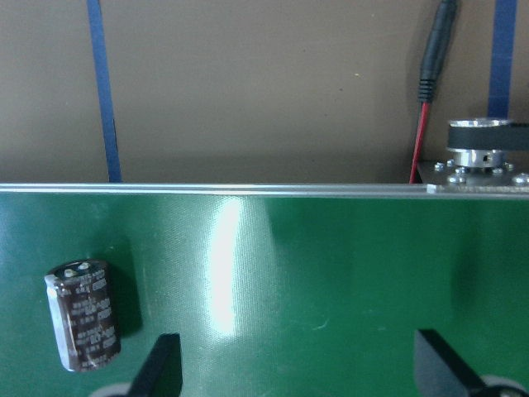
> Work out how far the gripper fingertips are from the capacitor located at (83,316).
Approximately 10.9 centimetres.
